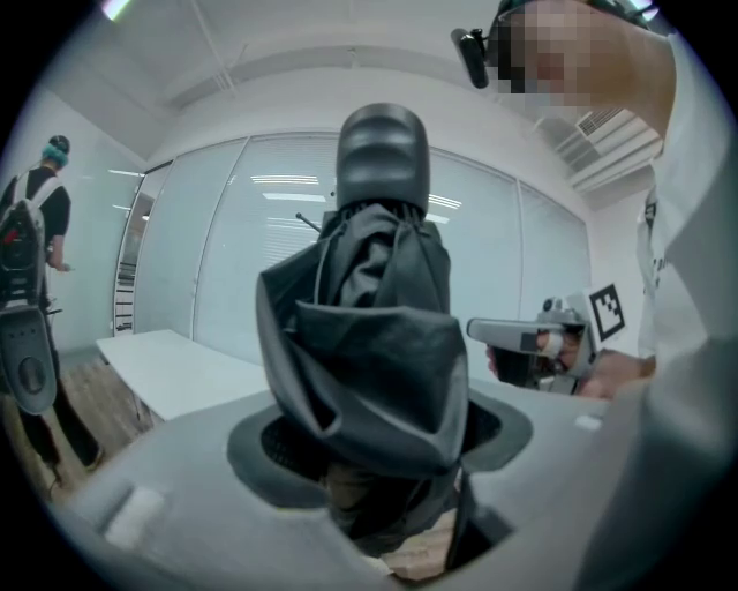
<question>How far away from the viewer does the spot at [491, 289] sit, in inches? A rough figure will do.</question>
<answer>49 inches.</answer>
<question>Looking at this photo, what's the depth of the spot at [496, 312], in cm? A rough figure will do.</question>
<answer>124 centimetres.</answer>
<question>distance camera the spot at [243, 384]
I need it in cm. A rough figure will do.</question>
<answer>About 88 centimetres.</answer>
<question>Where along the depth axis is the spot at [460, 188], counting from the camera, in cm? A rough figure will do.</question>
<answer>The spot at [460, 188] sits about 126 centimetres away.</answer>
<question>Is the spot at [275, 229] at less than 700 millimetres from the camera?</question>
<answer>no</answer>
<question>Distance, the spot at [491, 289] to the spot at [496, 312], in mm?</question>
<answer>That's roughly 193 millimetres.</answer>
